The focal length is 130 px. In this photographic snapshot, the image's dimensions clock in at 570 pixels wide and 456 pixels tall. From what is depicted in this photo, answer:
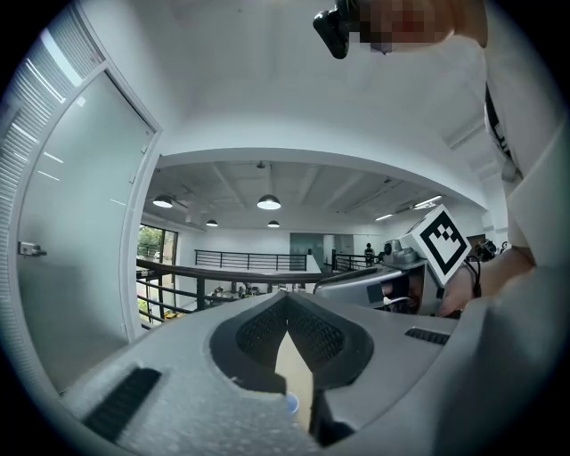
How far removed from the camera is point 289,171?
4.12 metres

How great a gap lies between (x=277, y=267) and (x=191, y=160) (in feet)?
20.11

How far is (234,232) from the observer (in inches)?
261.25

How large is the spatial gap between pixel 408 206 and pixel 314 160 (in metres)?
6.13

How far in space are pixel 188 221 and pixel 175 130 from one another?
124.43 inches

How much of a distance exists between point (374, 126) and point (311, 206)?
212.69 inches

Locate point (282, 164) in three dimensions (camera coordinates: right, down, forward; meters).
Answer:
(-0.066, -1.856, 3.764)

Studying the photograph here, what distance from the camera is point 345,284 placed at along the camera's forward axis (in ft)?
0.46

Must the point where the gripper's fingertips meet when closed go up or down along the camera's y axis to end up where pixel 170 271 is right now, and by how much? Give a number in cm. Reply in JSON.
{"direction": "down", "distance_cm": 35.4}

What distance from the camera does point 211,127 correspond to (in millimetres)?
1213

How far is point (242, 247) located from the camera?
259.83 inches

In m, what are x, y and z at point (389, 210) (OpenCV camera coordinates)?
(5.311, -0.825, 5.799)

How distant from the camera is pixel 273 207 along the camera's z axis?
2.94 meters

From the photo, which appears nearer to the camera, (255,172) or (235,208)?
(255,172)

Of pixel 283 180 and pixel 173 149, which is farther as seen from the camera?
pixel 283 180

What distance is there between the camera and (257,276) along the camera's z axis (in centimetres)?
105.2

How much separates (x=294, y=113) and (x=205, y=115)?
3.654 feet

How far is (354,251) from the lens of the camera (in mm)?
6683

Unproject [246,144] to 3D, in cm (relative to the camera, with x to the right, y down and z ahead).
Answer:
(-38.2, -81.1, 117.8)

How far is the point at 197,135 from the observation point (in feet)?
3.89

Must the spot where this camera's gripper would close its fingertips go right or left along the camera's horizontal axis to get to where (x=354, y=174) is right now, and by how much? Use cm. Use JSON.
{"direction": "right", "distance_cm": 227.2}

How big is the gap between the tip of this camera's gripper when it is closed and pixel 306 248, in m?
6.94

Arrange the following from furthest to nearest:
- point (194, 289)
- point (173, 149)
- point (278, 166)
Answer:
point (194, 289) → point (278, 166) → point (173, 149)

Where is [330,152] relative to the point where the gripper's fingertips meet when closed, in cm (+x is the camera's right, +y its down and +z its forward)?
(45.4, -80.2, 110.7)

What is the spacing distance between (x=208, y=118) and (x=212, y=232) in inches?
246.08

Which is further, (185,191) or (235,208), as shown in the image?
(235,208)

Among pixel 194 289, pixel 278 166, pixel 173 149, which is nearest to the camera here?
pixel 173 149
